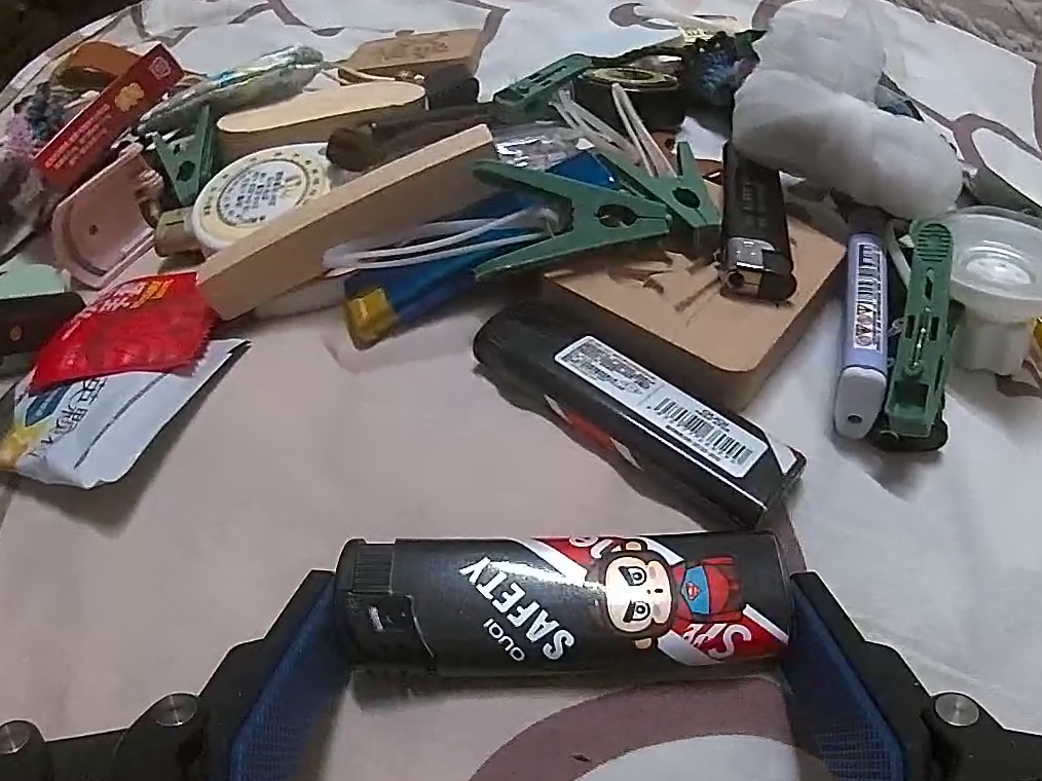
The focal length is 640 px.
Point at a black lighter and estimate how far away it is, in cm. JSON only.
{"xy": [580, 602], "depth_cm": 10.0}
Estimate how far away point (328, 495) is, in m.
0.13
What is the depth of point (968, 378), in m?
0.15
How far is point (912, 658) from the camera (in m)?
0.10
